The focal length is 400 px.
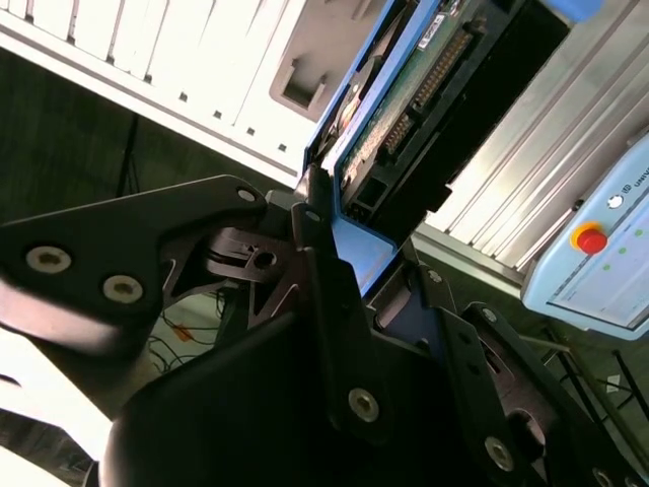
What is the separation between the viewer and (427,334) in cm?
10.3

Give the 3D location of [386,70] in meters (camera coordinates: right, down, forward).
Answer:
(0.023, -0.062, 0.145)

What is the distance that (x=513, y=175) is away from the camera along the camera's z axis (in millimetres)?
481

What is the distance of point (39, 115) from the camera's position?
1239mm

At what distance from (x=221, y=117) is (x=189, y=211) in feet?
1.265

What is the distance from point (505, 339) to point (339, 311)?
58mm

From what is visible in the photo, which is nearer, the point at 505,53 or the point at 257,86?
the point at 505,53

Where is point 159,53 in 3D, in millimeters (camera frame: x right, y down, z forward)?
(-169, -194, 411)

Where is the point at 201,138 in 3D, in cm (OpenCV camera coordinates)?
(-13.9, -11.6, 45.4)

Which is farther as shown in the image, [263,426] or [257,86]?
[257,86]

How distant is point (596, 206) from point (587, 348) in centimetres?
165.2

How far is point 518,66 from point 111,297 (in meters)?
0.112

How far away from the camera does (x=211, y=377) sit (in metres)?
0.065

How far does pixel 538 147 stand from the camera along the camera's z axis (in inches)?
18.22

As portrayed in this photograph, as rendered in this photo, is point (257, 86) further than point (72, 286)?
Yes

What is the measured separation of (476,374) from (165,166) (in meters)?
1.390

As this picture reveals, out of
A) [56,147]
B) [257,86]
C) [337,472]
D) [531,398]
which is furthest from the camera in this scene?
[56,147]

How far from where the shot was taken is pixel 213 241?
10.3 centimetres

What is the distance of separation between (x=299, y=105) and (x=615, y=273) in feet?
1.498

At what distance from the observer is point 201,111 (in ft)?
1.453

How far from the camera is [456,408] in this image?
77 mm

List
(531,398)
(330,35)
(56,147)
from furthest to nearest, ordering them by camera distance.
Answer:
(56,147) → (330,35) → (531,398)

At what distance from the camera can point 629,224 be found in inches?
18.75
